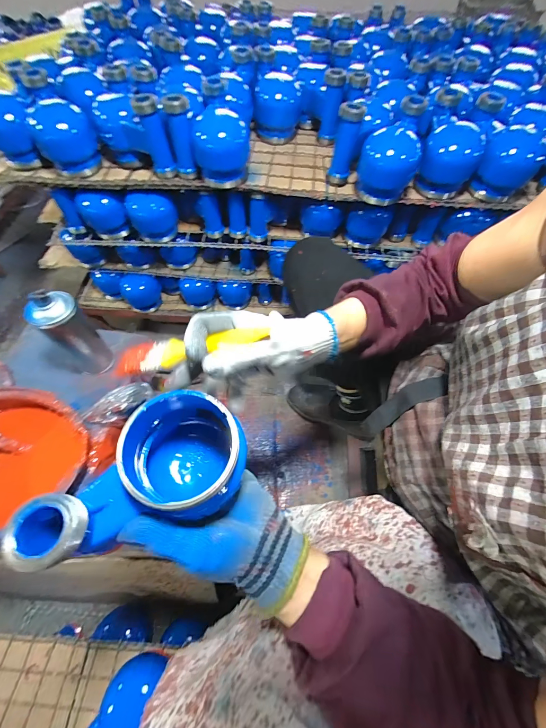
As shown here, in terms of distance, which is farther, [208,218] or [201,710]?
[208,218]

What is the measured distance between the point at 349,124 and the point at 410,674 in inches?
26.45

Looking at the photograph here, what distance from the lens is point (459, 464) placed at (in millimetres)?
273

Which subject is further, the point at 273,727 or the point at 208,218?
the point at 208,218

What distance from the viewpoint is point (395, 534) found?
35.3 cm

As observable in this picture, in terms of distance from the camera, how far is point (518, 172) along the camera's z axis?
0.48m

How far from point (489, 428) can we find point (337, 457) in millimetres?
532

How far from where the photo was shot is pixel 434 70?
22.85 inches

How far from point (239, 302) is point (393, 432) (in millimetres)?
544

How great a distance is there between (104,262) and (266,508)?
758 millimetres

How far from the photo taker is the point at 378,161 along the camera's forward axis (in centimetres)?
47.3

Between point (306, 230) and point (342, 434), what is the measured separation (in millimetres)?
508

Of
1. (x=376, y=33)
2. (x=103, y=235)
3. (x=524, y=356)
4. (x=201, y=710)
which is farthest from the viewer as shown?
(x=376, y=33)

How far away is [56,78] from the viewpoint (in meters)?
0.57

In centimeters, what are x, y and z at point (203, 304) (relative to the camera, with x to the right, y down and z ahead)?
(-19.3, -16.3, 81.1)

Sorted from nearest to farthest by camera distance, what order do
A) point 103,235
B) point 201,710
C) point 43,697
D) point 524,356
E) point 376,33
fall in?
point 524,356 → point 201,710 → point 43,697 → point 103,235 → point 376,33

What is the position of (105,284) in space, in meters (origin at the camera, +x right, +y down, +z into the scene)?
(-0.456, -0.216, 0.801)

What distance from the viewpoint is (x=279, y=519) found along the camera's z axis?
263mm

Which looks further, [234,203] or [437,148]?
[234,203]

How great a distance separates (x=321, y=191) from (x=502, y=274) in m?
0.37

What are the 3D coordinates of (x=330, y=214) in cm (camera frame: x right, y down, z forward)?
(11.5, -30.0, 59.0)

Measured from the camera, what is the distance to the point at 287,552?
24.9 cm

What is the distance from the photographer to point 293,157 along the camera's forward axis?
0.61 m
